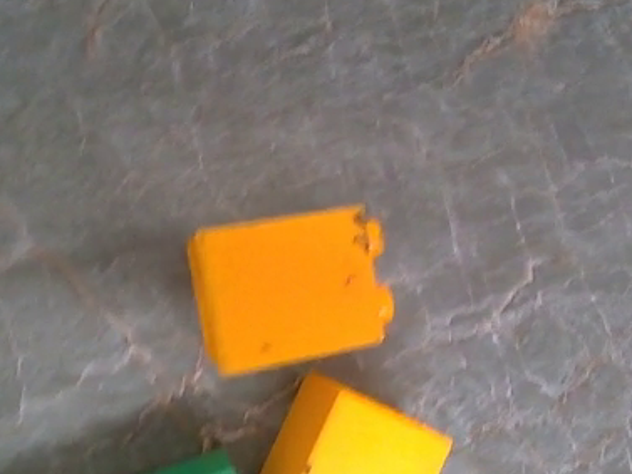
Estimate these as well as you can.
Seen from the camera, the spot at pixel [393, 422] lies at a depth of fifteen centimetres.
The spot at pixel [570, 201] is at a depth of twenty centimetres.
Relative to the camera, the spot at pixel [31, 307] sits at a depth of sixteen centimetres.
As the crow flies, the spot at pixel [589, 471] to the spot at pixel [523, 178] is nine centimetres.
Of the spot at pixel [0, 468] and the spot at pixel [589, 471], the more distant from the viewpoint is the spot at pixel [589, 471].
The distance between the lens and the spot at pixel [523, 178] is twenty centimetres.
